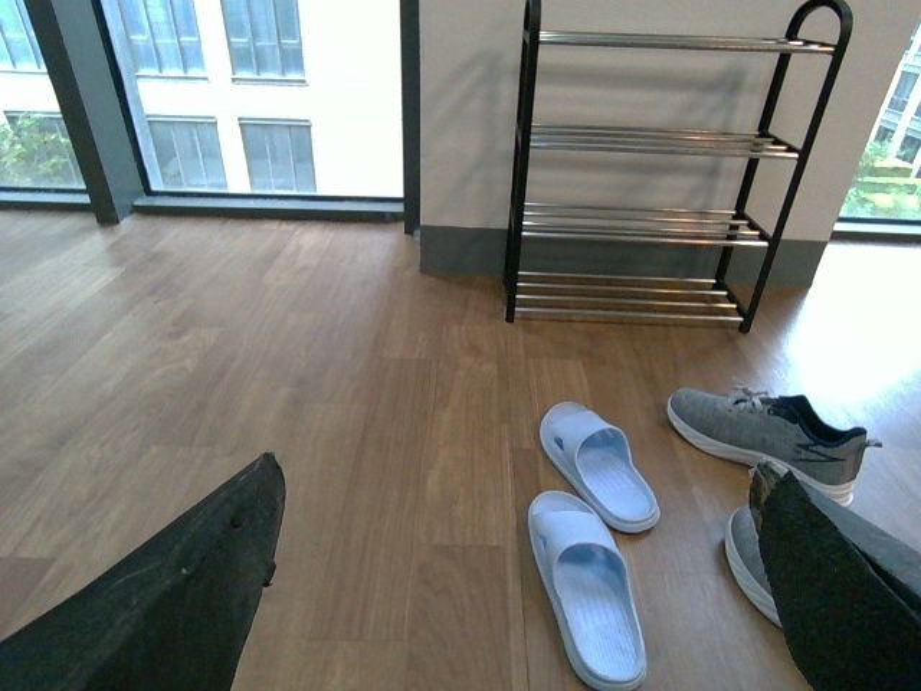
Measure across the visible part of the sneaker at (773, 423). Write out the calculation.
Real size ≈ 10.2 cm
Edges: (759, 461), (784, 396)
Apparent size = sqrt((784 - 759)^2 + (461 - 396)^2) = 70 px
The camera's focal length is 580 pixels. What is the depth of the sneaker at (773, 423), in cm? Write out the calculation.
Depth = focal length * real size / apparent size = 580 * 10.2 / 70 = 84.5 cm
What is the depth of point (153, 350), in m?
1.050
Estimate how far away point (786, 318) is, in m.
1.185
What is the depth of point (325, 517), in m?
0.724
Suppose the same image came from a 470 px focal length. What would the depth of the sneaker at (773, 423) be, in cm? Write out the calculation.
Depth = focal length * real size / apparent size = 470 * 10.2 / 70 = 68.5 cm
